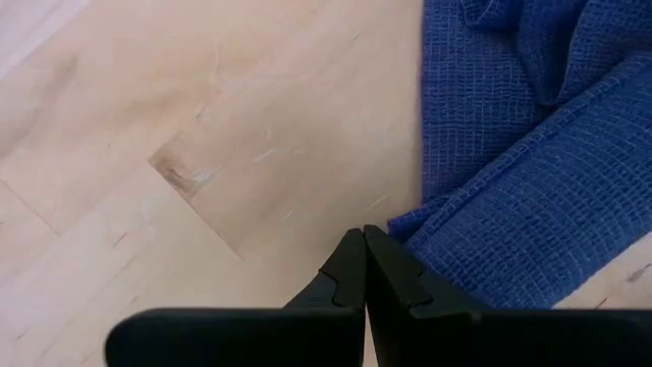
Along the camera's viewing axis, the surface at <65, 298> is ten centimetres out.
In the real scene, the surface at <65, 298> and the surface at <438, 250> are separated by eleven centimetres, point to point.
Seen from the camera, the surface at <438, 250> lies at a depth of nine centimetres.
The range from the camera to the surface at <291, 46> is eleven centimetres.
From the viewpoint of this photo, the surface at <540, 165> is nine centimetres away.
